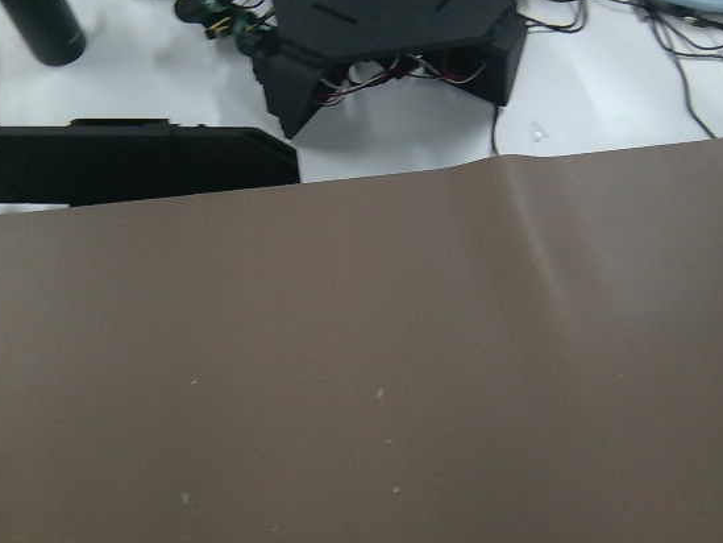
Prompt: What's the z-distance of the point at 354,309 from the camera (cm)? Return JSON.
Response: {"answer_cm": 51.0}

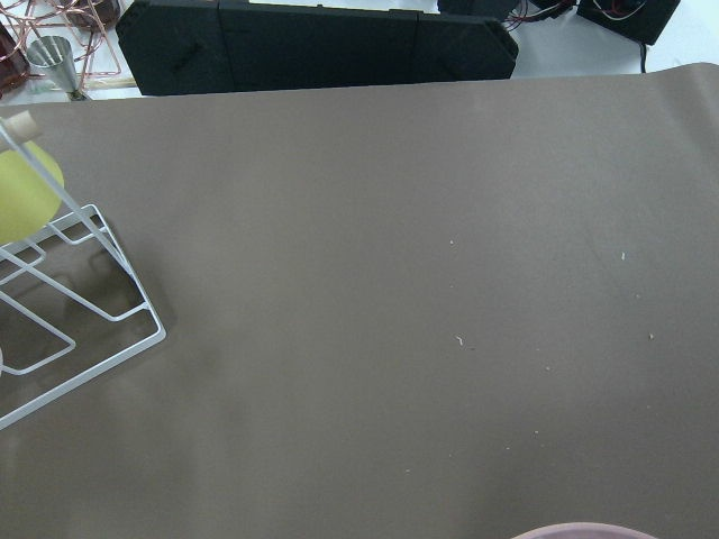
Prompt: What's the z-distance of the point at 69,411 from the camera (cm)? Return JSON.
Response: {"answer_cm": 37.0}

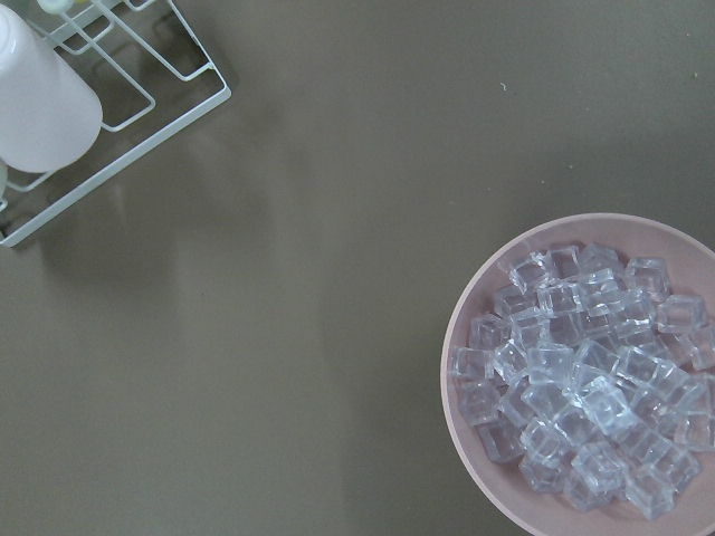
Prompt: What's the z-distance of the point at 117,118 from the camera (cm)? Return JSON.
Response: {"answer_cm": 43.8}

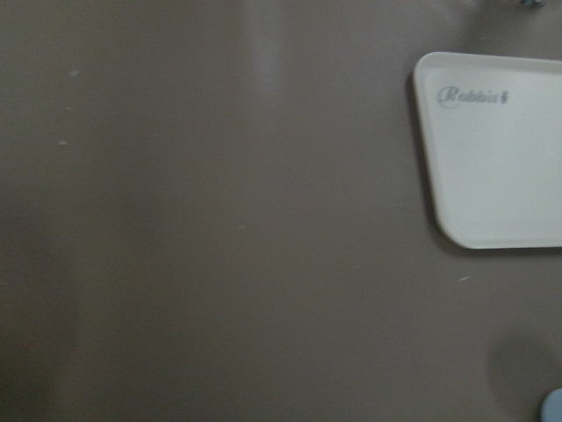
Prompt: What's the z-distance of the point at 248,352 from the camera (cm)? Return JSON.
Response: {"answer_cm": 35.1}

